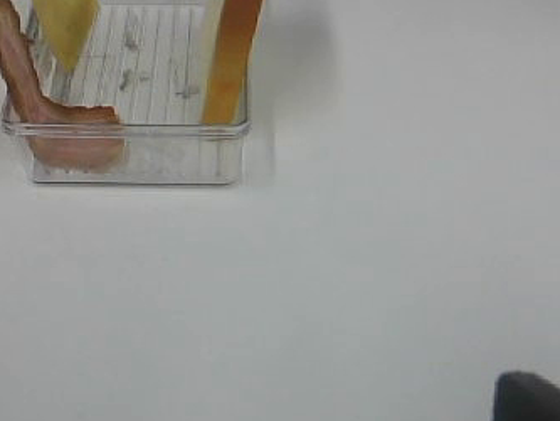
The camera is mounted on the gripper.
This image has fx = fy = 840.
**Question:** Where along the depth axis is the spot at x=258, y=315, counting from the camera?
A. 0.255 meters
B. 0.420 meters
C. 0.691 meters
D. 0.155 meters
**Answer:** B. 0.420 meters

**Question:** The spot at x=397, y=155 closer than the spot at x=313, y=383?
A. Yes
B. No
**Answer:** B. No

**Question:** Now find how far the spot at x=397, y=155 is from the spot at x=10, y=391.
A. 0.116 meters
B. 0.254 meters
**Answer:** B. 0.254 meters

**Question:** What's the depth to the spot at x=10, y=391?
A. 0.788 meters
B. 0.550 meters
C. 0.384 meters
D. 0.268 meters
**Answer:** C. 0.384 meters

